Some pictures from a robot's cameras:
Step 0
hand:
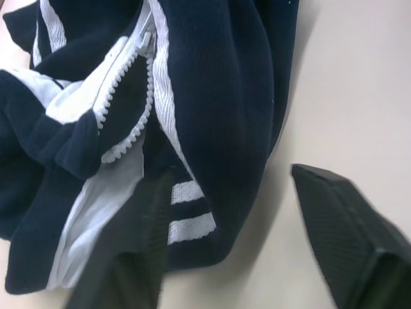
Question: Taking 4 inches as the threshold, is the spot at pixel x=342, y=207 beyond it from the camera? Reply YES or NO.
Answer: NO

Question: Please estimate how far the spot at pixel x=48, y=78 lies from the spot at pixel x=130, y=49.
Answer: That's roughly 2.7 inches.

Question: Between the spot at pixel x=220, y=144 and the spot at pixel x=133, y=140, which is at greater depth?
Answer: The spot at pixel x=133, y=140, I'd say.

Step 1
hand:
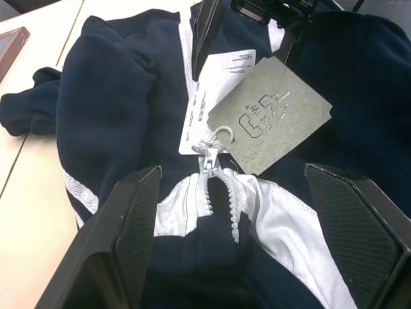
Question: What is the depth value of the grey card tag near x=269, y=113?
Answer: It's roughly 7.1 inches from the lens.

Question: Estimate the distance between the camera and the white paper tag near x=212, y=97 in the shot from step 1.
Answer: It's 8.4 inches away.

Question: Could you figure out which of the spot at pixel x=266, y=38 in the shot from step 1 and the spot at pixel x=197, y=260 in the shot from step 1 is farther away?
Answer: The spot at pixel x=266, y=38 in the shot from step 1 is the more distant one.

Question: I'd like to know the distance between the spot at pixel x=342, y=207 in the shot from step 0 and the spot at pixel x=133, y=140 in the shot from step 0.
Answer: Straight line: 4.0 inches.

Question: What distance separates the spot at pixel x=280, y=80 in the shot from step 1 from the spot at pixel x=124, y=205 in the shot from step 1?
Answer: Estimated: 6.2 inches.

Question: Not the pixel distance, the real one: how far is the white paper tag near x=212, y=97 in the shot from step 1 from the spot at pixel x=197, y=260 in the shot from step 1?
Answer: The distance is about 5.4 inches.

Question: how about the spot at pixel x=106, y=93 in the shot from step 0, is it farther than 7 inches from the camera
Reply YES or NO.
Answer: NO

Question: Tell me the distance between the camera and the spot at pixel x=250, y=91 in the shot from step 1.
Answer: The camera is 7.6 inches from the spot at pixel x=250, y=91 in the shot from step 1.

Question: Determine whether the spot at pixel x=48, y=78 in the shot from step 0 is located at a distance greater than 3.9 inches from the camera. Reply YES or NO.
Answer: YES

